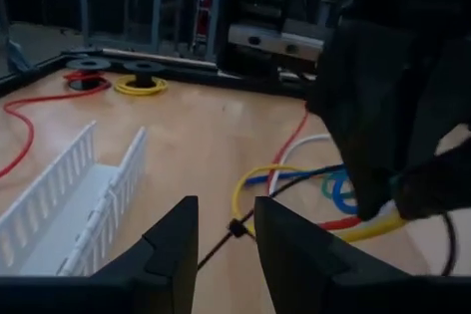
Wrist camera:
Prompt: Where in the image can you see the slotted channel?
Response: (x=68, y=207)

